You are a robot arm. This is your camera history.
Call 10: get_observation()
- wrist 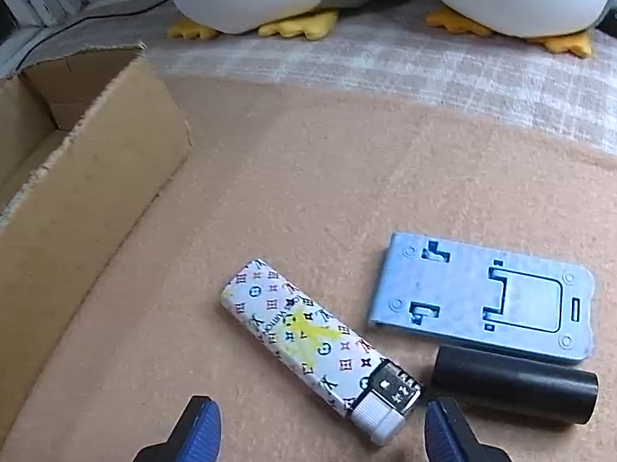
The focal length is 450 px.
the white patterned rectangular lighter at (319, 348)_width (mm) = 22
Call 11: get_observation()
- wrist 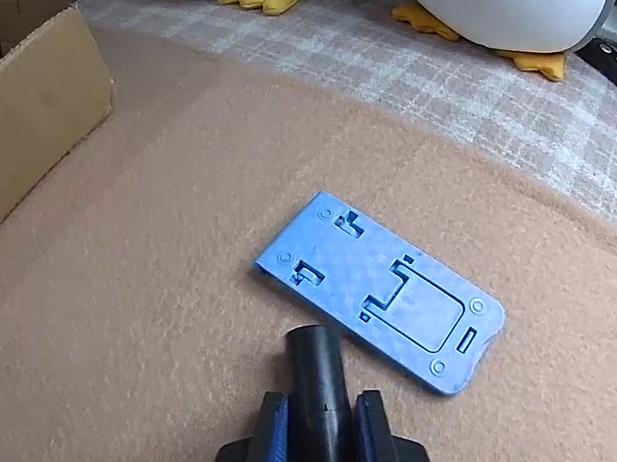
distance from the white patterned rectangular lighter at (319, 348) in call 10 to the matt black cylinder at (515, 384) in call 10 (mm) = 63
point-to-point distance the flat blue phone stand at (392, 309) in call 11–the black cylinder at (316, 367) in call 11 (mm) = 31
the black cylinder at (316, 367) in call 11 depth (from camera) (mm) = 121
